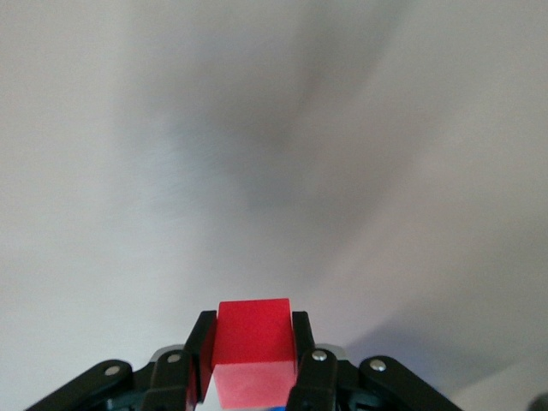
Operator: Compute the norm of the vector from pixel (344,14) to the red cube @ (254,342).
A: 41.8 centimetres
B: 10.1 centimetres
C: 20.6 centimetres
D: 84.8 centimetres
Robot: C
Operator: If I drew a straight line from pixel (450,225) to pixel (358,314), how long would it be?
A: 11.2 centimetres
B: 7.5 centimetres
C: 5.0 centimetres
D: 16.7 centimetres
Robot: D
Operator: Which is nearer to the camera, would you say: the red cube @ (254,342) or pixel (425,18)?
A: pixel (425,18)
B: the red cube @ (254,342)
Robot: B
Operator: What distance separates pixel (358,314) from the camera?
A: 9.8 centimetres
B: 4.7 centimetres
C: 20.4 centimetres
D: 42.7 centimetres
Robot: D
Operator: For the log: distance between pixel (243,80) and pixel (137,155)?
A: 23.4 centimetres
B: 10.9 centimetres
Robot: B
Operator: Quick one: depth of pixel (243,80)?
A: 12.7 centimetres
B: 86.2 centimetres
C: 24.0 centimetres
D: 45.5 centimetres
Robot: C
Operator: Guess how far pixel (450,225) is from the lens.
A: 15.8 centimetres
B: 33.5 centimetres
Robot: B
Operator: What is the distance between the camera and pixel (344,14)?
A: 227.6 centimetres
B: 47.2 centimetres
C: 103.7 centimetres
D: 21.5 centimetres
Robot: D
